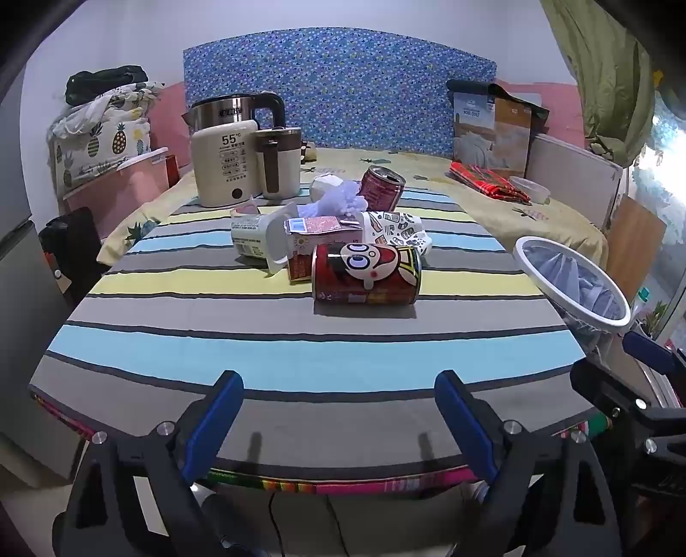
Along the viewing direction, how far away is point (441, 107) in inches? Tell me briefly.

Its depth is about 46.7 inches.

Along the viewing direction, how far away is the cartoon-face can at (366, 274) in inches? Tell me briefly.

Its depth is about 7.7 inches.

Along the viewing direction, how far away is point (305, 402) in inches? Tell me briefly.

Its depth is about 6.0 inches.

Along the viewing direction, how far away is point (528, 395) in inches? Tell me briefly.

Its depth is about 5.9 inches.

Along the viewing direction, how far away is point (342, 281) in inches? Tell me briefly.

Its depth is about 7.7 inches.

